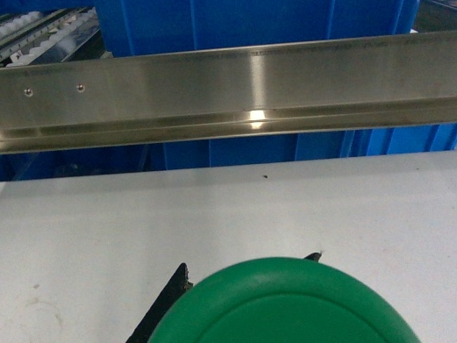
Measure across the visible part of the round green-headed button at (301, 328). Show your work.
True span ~ 5.6 cm
Opposite edges: (156, 328), (410, 328)
Span in pixels = 410 - 156 = 254 px
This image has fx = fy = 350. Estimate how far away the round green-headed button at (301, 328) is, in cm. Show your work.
Depth = focal length * true span / span in pixels = 350 * 5.6 / 254 = 7.7 cm
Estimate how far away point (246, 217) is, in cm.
42.5
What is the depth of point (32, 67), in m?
0.345
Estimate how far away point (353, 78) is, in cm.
35.8
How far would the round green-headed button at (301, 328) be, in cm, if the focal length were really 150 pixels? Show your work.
Depth = focal length * true span / span in pixels = 150 * 5.6 / 254 = 3.3 cm
